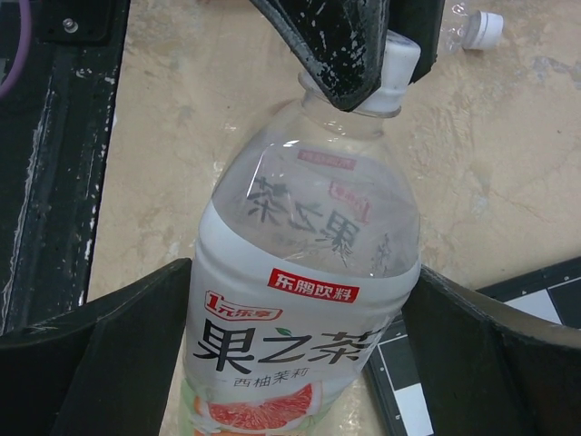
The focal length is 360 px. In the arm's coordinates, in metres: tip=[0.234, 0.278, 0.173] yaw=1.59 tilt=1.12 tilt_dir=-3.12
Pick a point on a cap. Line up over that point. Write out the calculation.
Cap: pixel (399, 68)
Spot straight below the gripper: (294, 266)
Error right in the image ≈ 0.028 m
Error up in the image ≈ 0.040 m
Image right, in the arm's axes = (cos(yaw), sin(yaw)) = (cos(1.59), sin(1.59)) = (-0.019, 1.000)
Image up, in the arm's axes = (-sin(yaw), cos(yaw)) = (-1.000, -0.019)
Move = error right × image right + error up × image up = 0.028 × (-0.019, 1.000) + 0.040 × (-1.000, -0.019) = (-0.041, 0.027) m
New position = tip + move = (0.234, 0.278) + (-0.041, 0.027) = (0.193, 0.305) m
Length of the move = √((-0.041)² + 0.027²) = 0.049 m
Already lined up (within 0.02 m)? 0.049 ≥ 0.02, so no
